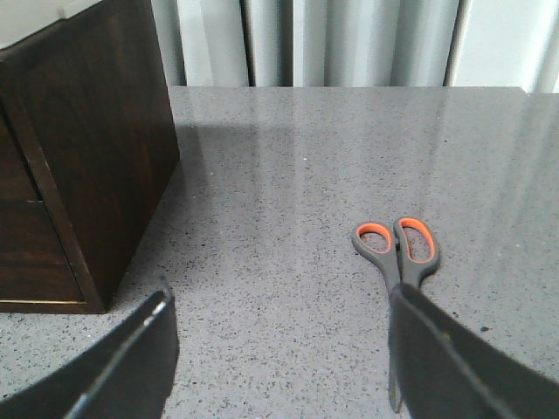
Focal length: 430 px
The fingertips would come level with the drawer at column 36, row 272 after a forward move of 18.4 centimeters.
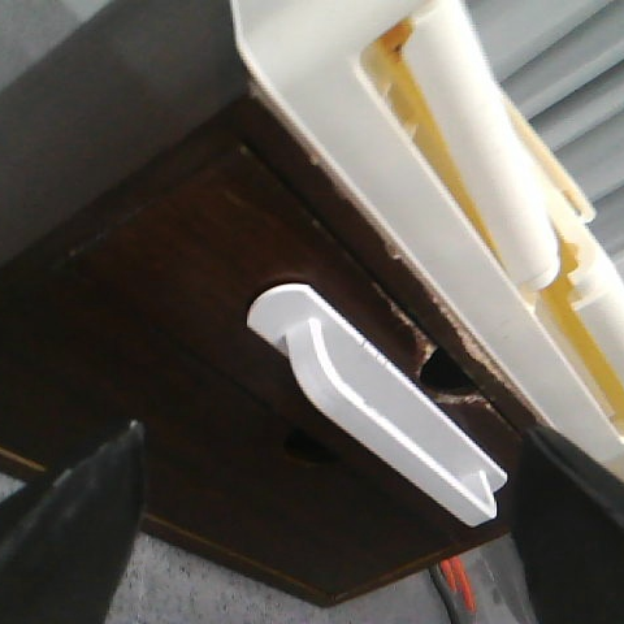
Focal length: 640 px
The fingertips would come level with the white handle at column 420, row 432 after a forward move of 16.2 centimeters.
